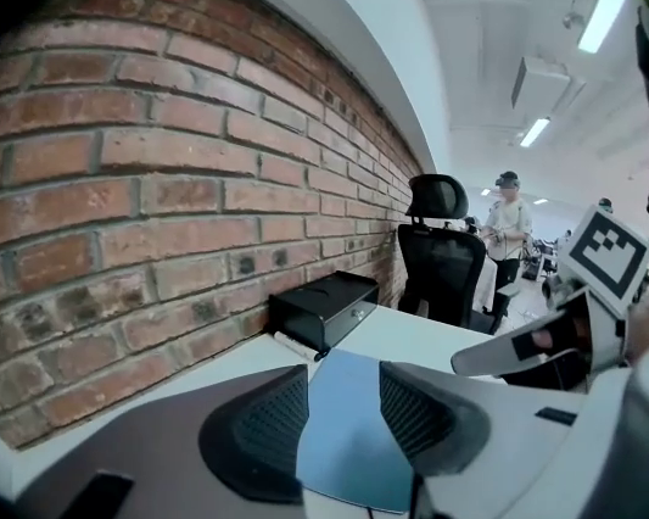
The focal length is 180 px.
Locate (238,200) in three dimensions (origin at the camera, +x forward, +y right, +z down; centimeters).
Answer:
(29.0, -14.3, -9.8)

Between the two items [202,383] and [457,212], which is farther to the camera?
[457,212]

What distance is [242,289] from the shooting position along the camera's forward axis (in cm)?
31.9

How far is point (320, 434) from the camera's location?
0.16 metres

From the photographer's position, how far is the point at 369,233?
71.1 centimetres

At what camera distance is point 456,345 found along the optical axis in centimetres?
30.6

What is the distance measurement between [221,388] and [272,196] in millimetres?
330

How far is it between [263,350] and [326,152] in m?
0.47

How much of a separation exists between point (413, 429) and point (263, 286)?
1.112 feet

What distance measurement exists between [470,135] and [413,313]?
3418mm

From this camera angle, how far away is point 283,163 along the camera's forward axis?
34.7 centimetres

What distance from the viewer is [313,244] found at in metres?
0.46

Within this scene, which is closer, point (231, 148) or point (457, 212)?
point (231, 148)

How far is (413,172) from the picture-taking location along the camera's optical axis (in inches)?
45.51

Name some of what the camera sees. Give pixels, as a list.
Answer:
- notebook (356, 452)

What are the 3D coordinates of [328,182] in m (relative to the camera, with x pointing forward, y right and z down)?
(0.465, 0.007, -0.201)

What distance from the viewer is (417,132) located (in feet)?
2.29

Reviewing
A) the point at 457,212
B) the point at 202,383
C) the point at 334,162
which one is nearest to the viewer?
the point at 202,383
